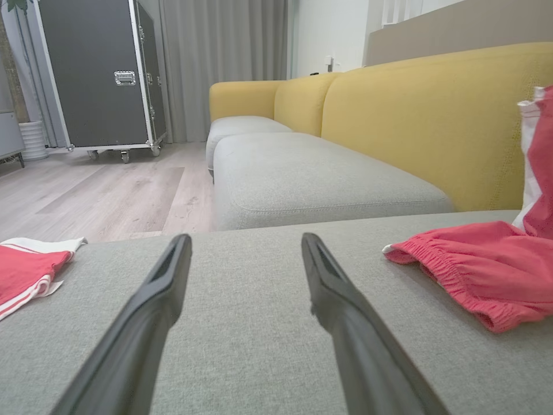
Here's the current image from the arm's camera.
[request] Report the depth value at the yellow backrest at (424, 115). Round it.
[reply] Approx. 0.9 metres.
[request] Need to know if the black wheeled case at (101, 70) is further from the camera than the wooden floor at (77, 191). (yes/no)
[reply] Yes.
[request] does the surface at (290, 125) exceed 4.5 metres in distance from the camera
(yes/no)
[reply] No.
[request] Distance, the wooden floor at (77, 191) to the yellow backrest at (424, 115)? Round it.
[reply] Approx. 1.9 metres.
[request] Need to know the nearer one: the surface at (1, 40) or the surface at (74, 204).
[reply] The surface at (74, 204).
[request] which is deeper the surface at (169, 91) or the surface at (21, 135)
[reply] The surface at (169, 91).
